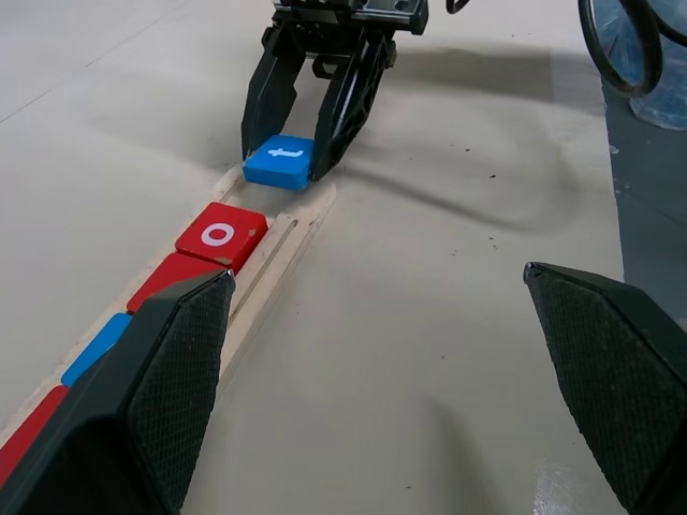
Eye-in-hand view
For a 0.017 metres opening, is the red letter block at [225, 233] narrow enough? Yes or no?
Answer:
no
